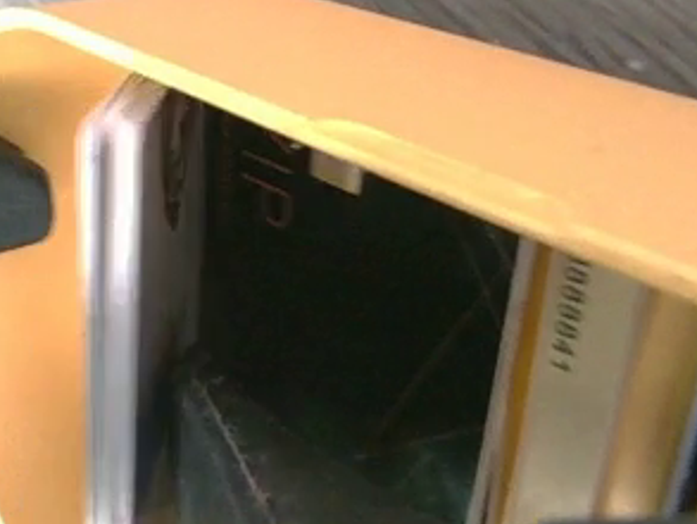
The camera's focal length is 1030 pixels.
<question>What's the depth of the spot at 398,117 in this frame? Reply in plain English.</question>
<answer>From where the picture was taken, the spot at 398,117 is about 0.092 m away.</answer>
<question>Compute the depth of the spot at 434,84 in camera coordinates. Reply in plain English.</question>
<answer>Seen from the camera, the spot at 434,84 lies at a depth of 0.103 m.</answer>
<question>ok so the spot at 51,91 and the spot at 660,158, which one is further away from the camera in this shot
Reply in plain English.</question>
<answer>Of the spot at 51,91 and the spot at 660,158, the camera is farther from the spot at 51,91.</answer>
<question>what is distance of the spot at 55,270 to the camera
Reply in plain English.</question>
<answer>The distance from the camera to the spot at 55,270 is 0.166 m.</answer>
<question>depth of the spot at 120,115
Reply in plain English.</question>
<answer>The z-distance from the camera to the spot at 120,115 is 0.116 m.</answer>
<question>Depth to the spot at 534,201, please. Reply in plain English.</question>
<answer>The distance between the lens and the spot at 534,201 is 0.082 m.</answer>
